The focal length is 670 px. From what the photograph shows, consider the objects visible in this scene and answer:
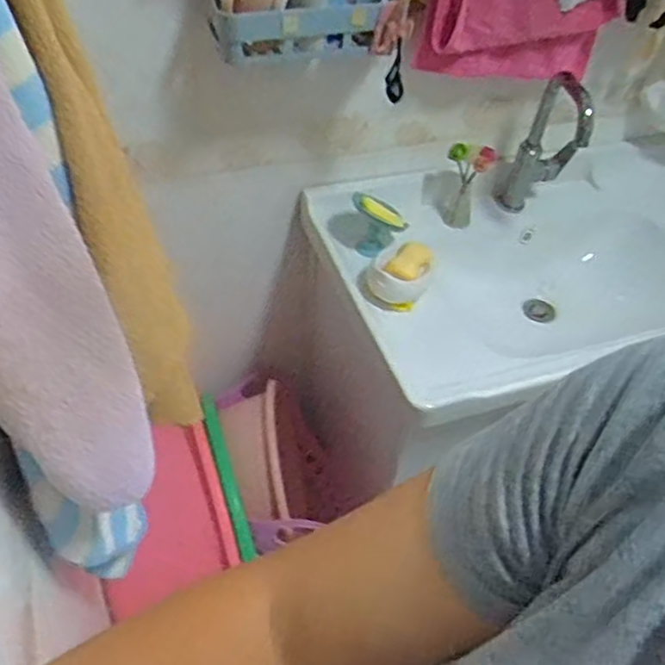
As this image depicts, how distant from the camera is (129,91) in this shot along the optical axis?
36.77 inches

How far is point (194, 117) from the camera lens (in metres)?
0.982

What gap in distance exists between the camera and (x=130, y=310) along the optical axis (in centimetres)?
59.1

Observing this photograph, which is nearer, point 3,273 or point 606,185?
point 3,273

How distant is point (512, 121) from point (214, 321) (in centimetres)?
65.9

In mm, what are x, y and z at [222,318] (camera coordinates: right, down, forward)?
(-216, -28, 1318)

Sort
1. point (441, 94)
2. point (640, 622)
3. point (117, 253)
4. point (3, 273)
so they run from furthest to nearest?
point (441, 94), point (117, 253), point (3, 273), point (640, 622)

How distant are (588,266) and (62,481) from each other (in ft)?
3.195

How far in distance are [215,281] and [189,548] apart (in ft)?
1.582

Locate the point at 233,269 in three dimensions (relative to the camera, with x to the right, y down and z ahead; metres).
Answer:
(-0.186, -0.118, 1.252)

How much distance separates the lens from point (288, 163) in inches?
42.76

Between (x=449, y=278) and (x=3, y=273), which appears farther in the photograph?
(x=449, y=278)

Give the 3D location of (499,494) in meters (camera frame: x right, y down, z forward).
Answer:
(0.067, 0.066, 0.271)

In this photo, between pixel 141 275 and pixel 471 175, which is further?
pixel 471 175

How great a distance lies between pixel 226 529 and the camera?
108.6 cm

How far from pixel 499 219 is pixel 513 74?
24.6cm

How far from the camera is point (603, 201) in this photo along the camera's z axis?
3.898 ft

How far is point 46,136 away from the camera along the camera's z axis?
0.478m

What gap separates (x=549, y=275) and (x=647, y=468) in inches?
40.40

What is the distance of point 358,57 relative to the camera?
0.863 meters

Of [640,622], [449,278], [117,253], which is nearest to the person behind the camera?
[640,622]

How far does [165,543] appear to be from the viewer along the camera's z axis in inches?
41.52

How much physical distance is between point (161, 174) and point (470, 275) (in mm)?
547
